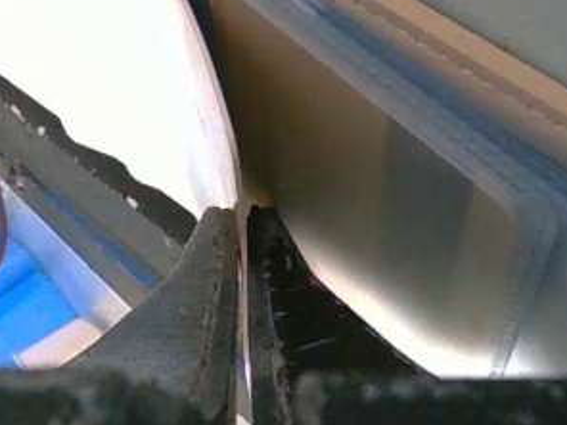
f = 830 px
Which sits in front relative to the camera, point column 136, row 358 or point column 364, row 64? Tell me briefly.
Answer: The closer one is point column 136, row 358.
What distance separates point column 353, row 157 from the camera? Tell me briefly.
Answer: It's about 12.1 cm away.
Does point column 479, row 62 lie farther from the camera than point column 23, row 337? Yes or no?
Answer: No
Please tell me the depth of point column 483, row 364 as seen from the camera. Tell me briefly.
Answer: 12.9 cm or so.
how far away is point column 94, row 58 from the camera in this shot
Tell me briefly.
Answer: 19.8 cm or so.
